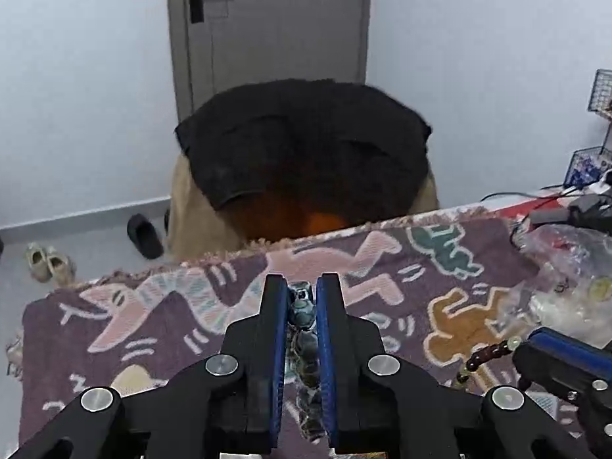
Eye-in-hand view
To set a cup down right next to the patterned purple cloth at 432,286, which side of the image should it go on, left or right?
Right.
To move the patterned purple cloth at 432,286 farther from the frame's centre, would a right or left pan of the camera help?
Left.
